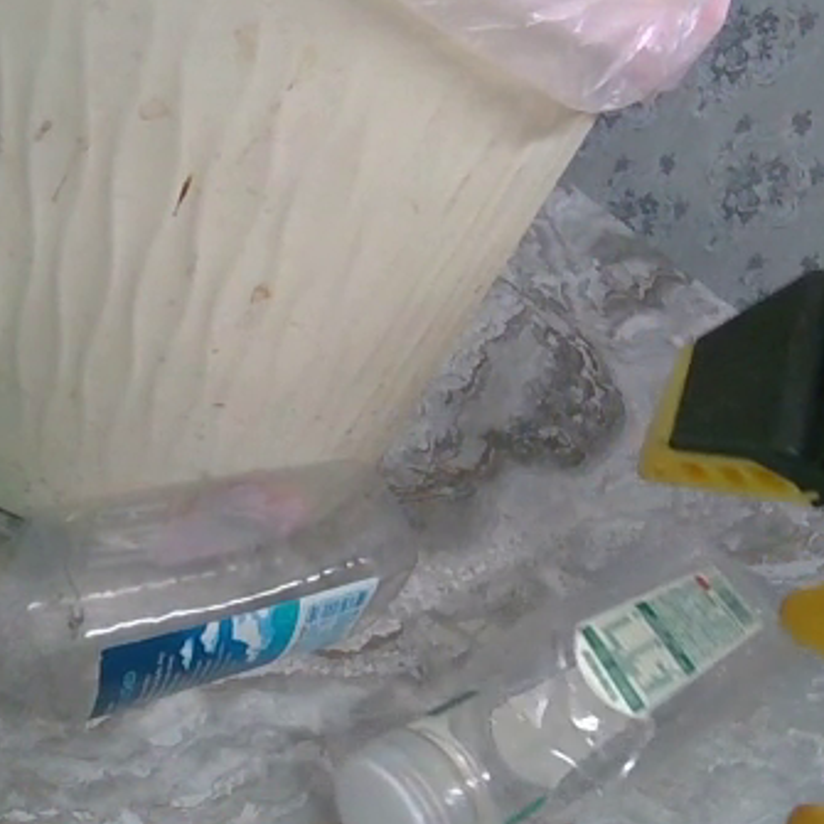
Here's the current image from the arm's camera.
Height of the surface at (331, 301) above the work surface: 12.4 centimeters.
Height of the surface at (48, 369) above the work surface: 8.0 centimeters.
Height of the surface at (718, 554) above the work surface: 0.0 centimeters.
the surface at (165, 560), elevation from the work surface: 5.1 centimeters.
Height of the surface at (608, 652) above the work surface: 5.9 centimeters.
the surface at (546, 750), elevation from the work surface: 4.7 centimeters.
